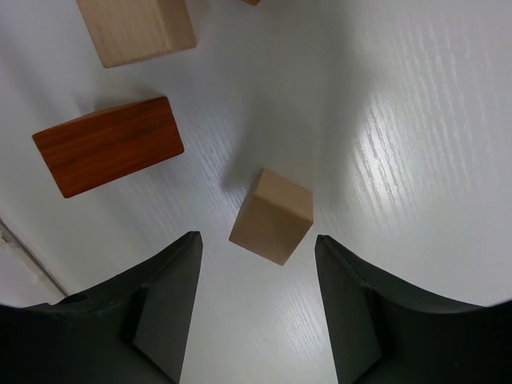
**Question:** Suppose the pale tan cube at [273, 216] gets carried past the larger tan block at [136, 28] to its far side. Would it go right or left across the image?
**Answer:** Left

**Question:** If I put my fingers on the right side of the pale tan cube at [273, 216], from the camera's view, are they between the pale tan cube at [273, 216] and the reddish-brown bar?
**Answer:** No

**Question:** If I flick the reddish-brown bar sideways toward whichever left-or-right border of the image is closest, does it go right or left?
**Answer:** Left

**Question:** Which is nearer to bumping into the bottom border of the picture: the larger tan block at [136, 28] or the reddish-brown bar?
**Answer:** The reddish-brown bar

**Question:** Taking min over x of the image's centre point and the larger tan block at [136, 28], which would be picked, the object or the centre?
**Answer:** The object

